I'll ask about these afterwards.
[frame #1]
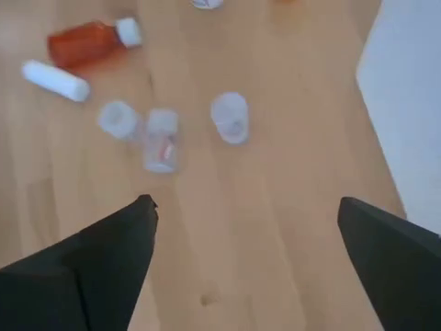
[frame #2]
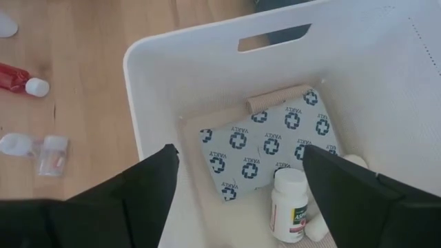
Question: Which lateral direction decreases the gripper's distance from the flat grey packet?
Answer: right

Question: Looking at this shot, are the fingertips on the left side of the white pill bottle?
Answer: Yes.

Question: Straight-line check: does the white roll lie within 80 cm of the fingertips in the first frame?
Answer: Yes.

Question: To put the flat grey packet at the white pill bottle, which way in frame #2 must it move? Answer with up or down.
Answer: down

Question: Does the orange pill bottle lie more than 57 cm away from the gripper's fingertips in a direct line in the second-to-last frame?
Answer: No.

